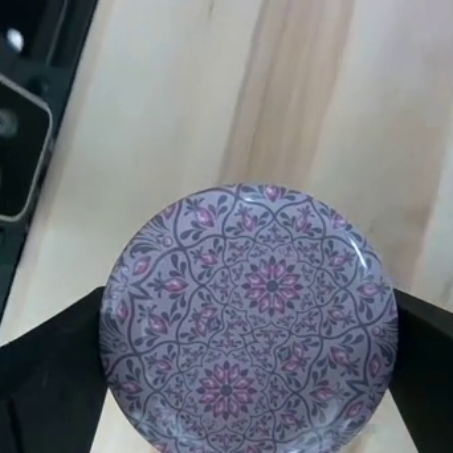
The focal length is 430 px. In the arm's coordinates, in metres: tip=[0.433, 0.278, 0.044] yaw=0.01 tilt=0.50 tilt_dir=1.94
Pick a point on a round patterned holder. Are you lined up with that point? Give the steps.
Round patterned holder: at (249, 317)
Going straight down, the gripper lands at: (252, 310)
Offset right in the image ≈ 0.002 m
Offset up in the image ≈ 0.000 m
Image right, in the arm's axes = (cos(yaw), sin(yaw)) = (cos(0.01), sin(0.01)) = (1.000, 0.010)
Image up, in the arm's axes = (-sin(yaw), cos(yaw)) = (-0.010, 1.000)
Move = offset right * image right + offset up * image up = 0.002 * (1.000, 0.010) + 0.000 * (-0.010, 1.000) = (0.002, 0.000) m
Target = tip + move = (0.433, 0.278) + (0.002, 0.000) = (0.435, 0.278) m
Length of the move = sqrt(0.002^2 + 0.000^2) = 0.002 m
Lined up (within 0.02 m)? 0.002 < 0.02, so yes
